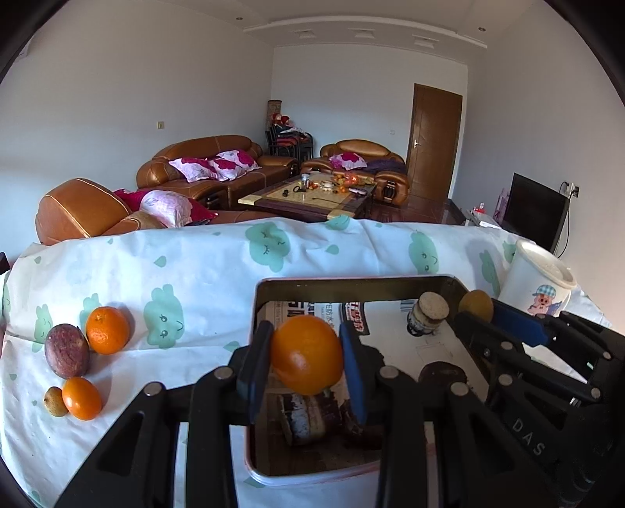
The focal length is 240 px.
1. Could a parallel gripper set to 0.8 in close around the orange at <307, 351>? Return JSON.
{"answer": false}
